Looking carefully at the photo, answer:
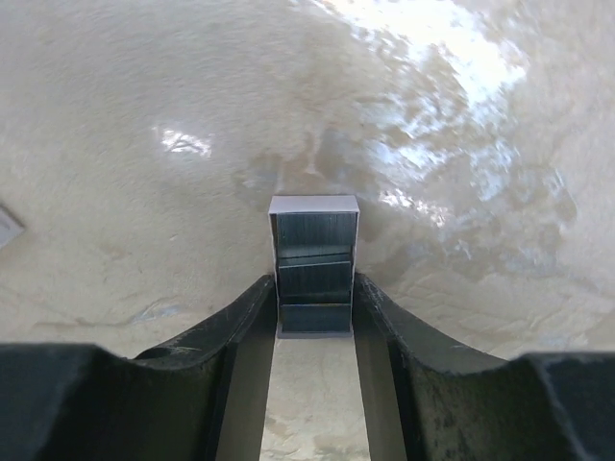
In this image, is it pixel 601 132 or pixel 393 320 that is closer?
pixel 393 320

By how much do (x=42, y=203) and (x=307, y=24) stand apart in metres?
0.11

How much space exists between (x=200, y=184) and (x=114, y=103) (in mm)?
37

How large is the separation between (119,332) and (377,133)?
134 millimetres

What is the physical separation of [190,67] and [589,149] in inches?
5.38

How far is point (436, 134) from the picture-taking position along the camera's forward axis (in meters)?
0.13

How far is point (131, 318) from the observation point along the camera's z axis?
0.16 metres

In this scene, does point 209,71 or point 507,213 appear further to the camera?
point 507,213

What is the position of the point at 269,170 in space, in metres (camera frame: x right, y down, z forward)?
(-0.016, -0.023, 0.132)

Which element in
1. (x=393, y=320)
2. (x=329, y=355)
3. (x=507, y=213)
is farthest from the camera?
(x=329, y=355)

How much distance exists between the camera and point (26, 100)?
0.398ft

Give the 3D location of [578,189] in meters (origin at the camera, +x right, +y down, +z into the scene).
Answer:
(0.096, -0.017, 0.136)

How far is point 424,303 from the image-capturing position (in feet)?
0.51

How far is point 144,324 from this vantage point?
15.9 centimetres

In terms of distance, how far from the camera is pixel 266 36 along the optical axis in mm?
114

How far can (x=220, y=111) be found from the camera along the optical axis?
0.12 metres

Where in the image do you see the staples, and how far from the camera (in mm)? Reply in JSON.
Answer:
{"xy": [313, 252], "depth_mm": 131}

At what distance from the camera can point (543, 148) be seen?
0.424ft
